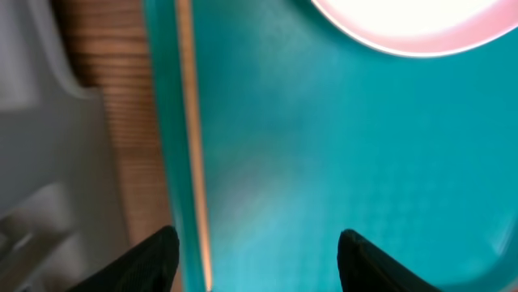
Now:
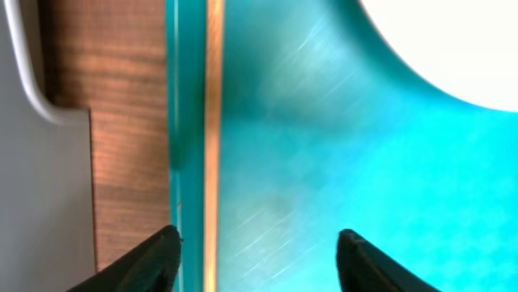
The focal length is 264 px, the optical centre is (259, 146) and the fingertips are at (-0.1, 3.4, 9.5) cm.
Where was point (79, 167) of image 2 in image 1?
[102, 133]
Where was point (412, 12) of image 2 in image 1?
out of view
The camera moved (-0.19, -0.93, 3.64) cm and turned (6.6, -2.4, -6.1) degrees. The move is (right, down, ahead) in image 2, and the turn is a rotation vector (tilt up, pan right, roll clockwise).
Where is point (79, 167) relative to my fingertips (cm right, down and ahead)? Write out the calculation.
In image 1: (102, 133)
Lens distortion: small
With the camera's turn undone = (102, 133) rotated by (-6.6, 2.4, 6.1) degrees = (118, 148)
Disparity in x = 118 − 79 = 39 px
Pixels from centre = 118 − 259 = -141 px
Depth = (focal length × move right − pixels from centre × move ahead) / disparity = (264 × (-0.19) − (-141) × 3.64) / 39 = (-50.16 − (-513.24)) / 39 = 463.08 / 39 = 11.9 cm
Right of the camera = (x − centre x) × depth / focal length = (79 − 259) × 11.9 / 264 = -8.1 cm
Down from the camera = (y − centre y) × depth / focal length = (167 − 146) × 11.9 / 264 = 0.9 cm
From the fingertips = (right, down, depth) − fingertips = (-8.1, 0.9, 11.9) − (-0.1, 3.4, 9.5) = (-8.0, -2.5, 2.4) cm
Would the fingertips close on that exact spot? no
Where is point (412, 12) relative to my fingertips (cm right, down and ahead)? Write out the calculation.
In image 1: out of view, so can't triangulate
Estimated depth ≈ 11.5 cm
Right of the camera = (x − centre x) × depth / focal length = (412 − 259) × 11.5 / 264 = 6.7 cm
Down from the camera = (y − centre y) × depth / focal length = (12 − 146) × 11.5 / 264 = -5.8 cm
From the fingertips = (right, down, depth) − fingertips = (6.7, -5.8, 11.5) − (-0.1, 3.4, 9.5) = (6.8, -9.2, 2.0) cm
Would the fingertips close on that exact spot? no
